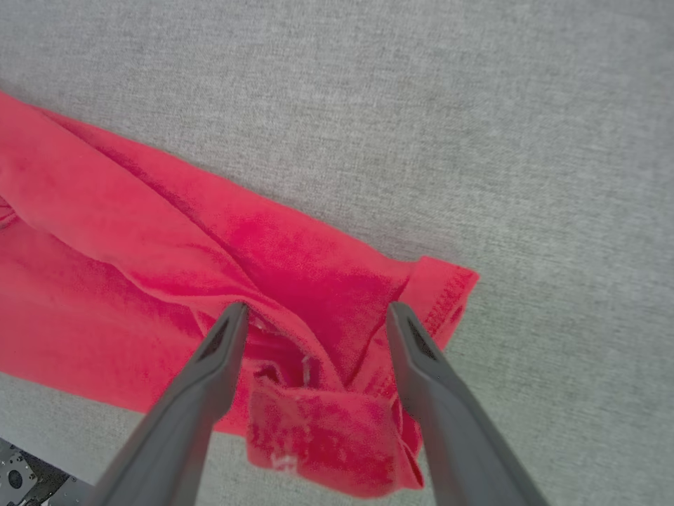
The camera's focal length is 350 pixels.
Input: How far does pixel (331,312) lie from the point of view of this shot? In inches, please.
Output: 5.0 inches
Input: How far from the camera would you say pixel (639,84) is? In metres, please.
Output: 0.136 metres
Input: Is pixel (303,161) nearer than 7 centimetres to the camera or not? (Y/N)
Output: N
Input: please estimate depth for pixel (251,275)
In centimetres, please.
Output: 13.0 centimetres
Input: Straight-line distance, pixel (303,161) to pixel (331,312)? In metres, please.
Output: 0.064 metres
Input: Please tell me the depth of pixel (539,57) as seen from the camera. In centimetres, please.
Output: 14.0 centimetres
